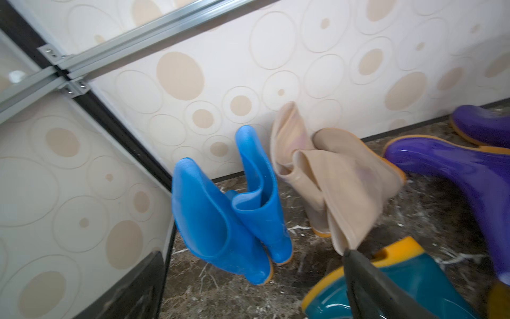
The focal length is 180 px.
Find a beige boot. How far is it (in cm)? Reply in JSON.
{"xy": [291, 138], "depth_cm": 31.6}
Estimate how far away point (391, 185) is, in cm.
37.6
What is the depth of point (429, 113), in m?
0.55
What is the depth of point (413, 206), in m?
0.40
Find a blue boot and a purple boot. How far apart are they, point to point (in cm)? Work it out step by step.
Blue boot: pixel (254, 212), depth ≈ 19.6 cm
Purple boot: pixel (449, 164), depth ≈ 36.0 cm
Difference across the image ≈ 39.9 cm
Depth difference = 36.0 − 19.6 = 16.4 cm
Total distance = √(difference across the image² + depth difference²) = √(39.9² + 16.4²) = 43.1 cm
